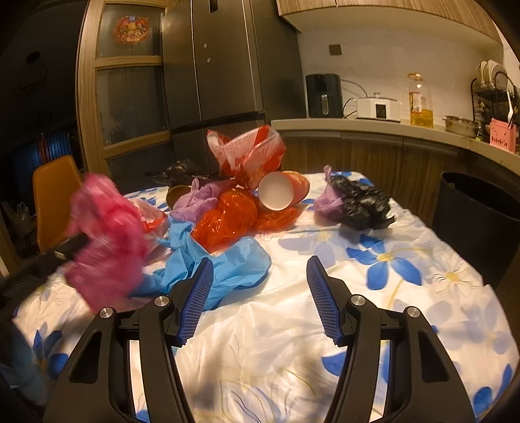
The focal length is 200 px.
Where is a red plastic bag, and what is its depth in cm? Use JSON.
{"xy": [246, 157], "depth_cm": 25.2}
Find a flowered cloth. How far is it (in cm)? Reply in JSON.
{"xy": [259, 359], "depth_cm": 12.8}
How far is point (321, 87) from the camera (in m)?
0.994
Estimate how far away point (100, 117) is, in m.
0.808
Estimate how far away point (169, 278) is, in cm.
18.5
